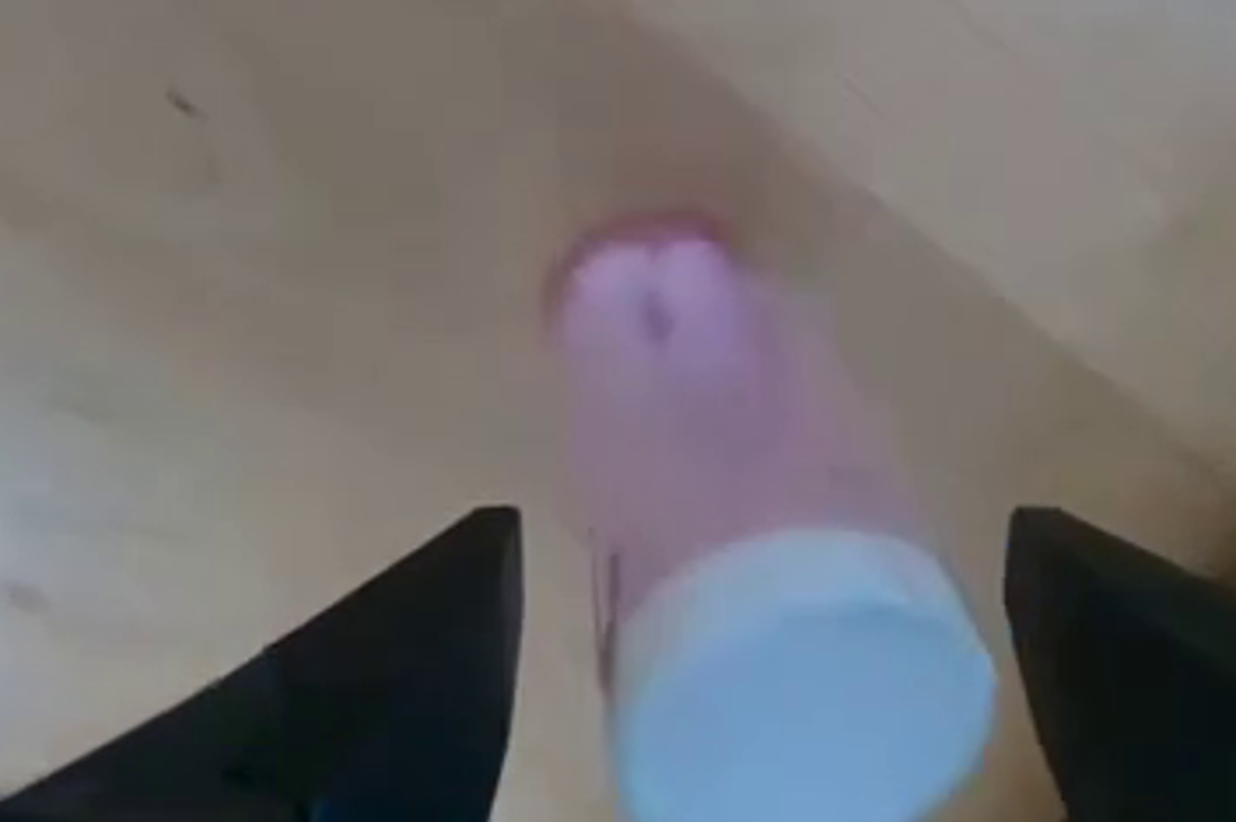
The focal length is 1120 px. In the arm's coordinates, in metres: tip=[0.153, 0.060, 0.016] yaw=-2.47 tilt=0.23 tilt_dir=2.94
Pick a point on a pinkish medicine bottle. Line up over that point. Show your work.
Pinkish medicine bottle: at (754, 596)
Spot straight below the gripper: (731, 402)
Offset right in the picture ≈ -0.008 m, ignoring height (the point only appears right of the landing spot because of the viewpoint)
Offset up in the picture ≈ 0.017 m, ignoring height (the point only appears below the landing spot because of the viewpoint)
Picture right, in the arm's axes = (cos(yaw), sin(yaw)) = (cos(-2.47), sin(-2.47)) = (-0.783, -0.622)
Picture up, in the arm's axes = (-sin(yaw), cos(yaw)) = (0.622, -0.783)
Move = offset right × picture right + offset up × picture up = -0.008 × (-0.783, -0.622) + 0.017 × (0.622, -0.783) = (0.017, -0.008) m
Target = tip + move = (0.153, 0.060) + (0.017, -0.008) = (0.170, 0.052) m
Length of the move = √(0.017² + (-0.008)²) = 0.019 m
Lined up before moving (within 0.02 m)? 0.019 < 0.02, so yes
